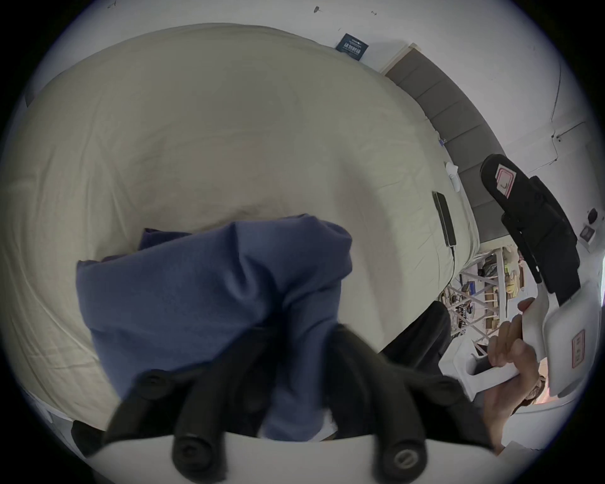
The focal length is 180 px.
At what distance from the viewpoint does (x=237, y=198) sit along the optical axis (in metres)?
0.172

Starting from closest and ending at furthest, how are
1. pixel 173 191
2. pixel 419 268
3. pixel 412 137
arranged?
1. pixel 173 191
2. pixel 419 268
3. pixel 412 137

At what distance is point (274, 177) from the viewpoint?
197 mm

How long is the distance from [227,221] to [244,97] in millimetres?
205

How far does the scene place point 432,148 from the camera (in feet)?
1.668

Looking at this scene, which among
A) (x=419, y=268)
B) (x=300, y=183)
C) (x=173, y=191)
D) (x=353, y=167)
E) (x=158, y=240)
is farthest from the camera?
(x=419, y=268)

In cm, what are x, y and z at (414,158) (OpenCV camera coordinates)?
(31.6, -24.0, 40.4)

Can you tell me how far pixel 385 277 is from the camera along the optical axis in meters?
0.248

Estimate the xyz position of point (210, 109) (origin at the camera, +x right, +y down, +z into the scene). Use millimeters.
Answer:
(-124, -180, 175)

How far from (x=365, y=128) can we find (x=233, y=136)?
28.5cm

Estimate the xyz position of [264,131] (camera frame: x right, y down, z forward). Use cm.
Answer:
(-5.0, -14.8, 20.5)

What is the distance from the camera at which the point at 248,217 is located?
6.82 inches

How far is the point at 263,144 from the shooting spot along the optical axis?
199 millimetres

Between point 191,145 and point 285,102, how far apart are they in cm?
17.6

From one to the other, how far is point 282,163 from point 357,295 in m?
0.192

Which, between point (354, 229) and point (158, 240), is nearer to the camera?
point (158, 240)

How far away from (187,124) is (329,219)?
0.715ft

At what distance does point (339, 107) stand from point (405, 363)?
0.533m

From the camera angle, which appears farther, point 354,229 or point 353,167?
point 353,167

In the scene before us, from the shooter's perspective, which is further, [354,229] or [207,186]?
[354,229]

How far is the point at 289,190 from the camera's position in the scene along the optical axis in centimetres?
20.2

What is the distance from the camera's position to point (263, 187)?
0.615 ft

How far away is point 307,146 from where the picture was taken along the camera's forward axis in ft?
0.760
